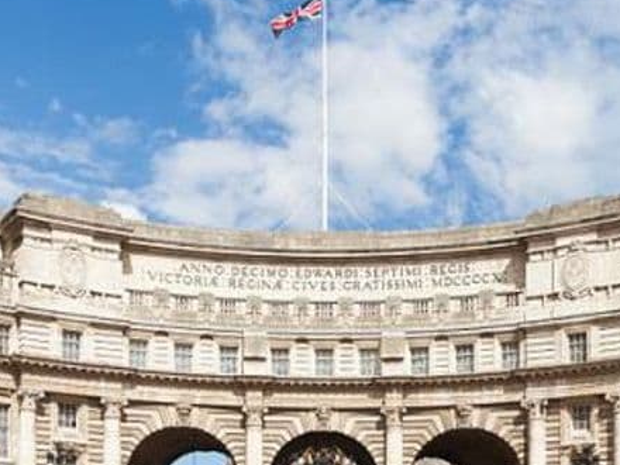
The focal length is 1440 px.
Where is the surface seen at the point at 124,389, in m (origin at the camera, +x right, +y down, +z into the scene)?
(-8.91, 7.57, 69.24)

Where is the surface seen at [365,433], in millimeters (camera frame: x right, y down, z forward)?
(2804, 10111, 72108)

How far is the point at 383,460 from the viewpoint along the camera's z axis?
71353 millimetres

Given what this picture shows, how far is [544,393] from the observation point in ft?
223

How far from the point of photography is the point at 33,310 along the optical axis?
67.2m

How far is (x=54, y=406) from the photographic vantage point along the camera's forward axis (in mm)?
67334

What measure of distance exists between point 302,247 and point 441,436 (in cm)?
1197

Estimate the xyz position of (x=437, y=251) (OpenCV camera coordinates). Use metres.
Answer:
(6.49, 0.98, 73.16)

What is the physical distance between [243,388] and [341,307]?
259 inches

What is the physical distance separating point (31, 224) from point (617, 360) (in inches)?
1100

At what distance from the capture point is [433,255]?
241 feet

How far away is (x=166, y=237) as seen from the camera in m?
72.4

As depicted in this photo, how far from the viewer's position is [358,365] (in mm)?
72253

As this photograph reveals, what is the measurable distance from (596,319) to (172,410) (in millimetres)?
20916

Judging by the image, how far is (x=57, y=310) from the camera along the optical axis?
6789 centimetres

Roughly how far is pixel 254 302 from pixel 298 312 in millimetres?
2314

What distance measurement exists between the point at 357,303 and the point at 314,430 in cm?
680

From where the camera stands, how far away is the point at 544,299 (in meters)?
69.3
